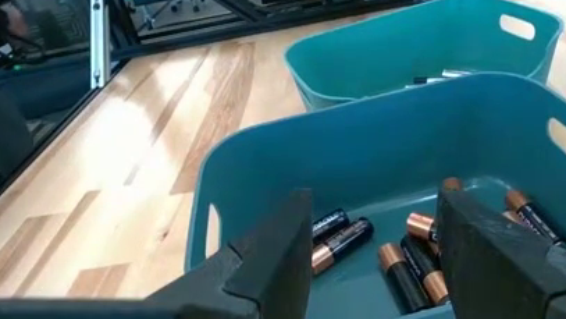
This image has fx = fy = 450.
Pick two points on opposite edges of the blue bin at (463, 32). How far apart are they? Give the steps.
True span ≈ 23.2 cm
Opposite edges: (288, 63), (561, 31)
Apparent span = √((561 - 288)² + (63 - 31)²) = 275 px
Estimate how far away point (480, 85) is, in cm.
28.3
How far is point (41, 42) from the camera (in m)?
0.818
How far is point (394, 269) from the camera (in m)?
0.249
